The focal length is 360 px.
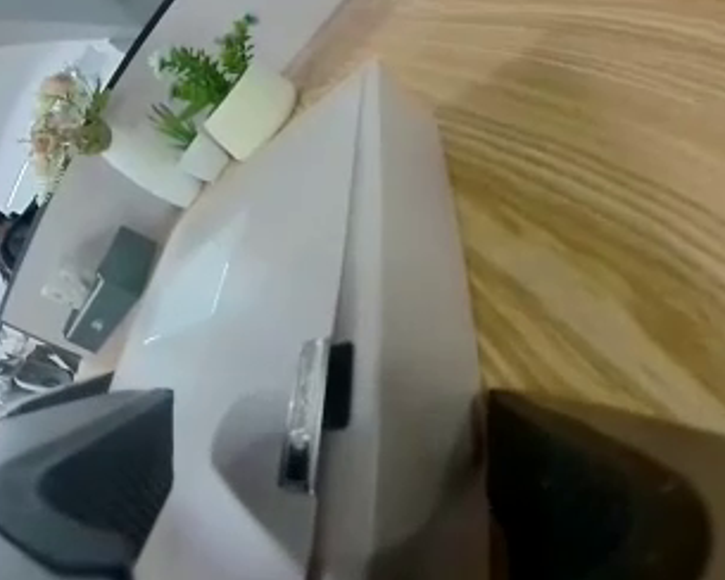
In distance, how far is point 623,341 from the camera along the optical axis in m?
0.093

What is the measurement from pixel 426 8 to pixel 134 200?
61.7cm

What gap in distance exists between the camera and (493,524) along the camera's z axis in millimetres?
87

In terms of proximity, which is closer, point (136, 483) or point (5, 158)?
point (136, 483)

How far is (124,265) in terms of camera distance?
0.549 meters

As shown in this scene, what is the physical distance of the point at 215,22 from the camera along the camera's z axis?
466 millimetres

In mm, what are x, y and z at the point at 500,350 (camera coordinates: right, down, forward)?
(46, 21, 120)

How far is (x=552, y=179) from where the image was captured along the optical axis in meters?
0.128

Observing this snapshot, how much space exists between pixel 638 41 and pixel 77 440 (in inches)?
8.84

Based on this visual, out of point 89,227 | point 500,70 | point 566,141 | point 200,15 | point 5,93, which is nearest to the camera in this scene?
point 566,141

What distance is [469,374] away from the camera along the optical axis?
116mm

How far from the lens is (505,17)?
0.605 feet

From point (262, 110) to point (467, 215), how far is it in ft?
1.102

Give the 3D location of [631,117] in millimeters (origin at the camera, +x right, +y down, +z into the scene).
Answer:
(104, -60, 110)

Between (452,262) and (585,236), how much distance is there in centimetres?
4.8

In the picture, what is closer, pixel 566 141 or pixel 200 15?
pixel 566 141

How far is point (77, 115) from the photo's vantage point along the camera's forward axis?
1.281ft

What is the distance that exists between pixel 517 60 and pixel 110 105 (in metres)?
0.605

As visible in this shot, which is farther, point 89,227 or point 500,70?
point 89,227

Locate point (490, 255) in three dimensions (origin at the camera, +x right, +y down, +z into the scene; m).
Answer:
(0.050, -0.012, 0.136)

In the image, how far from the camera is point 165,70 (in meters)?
0.331

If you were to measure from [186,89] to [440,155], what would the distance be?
0.352 meters

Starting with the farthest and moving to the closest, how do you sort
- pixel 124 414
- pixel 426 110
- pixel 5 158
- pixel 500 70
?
pixel 5 158 > pixel 426 110 > pixel 500 70 > pixel 124 414
